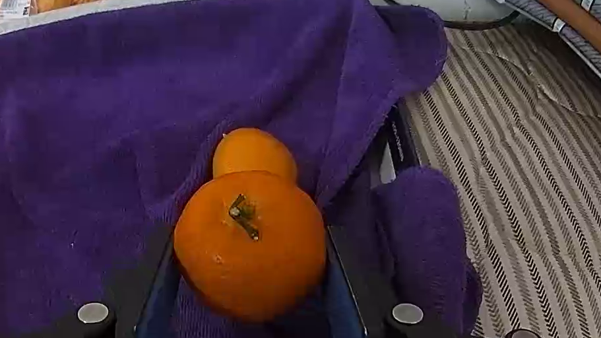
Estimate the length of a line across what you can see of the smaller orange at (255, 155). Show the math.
Actual size ≈ 3.0 cm
Edge pixels: (215, 152), (293, 158)
Apparent size = √((293 - 215)² + (158 - 152)²) = 78 px
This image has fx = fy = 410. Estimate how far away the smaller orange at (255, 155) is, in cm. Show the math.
Distance from the camera = focal length · actual size / apparent size = 410 · 3.0 / 78 = 15.8 cm
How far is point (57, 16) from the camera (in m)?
0.253
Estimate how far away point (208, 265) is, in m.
0.095
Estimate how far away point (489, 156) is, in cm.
16.8
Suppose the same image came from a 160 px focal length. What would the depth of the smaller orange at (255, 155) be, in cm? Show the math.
Distance from the camera = focal length · actual size / apparent size = 160 · 3.0 / 78 = 6.2 cm
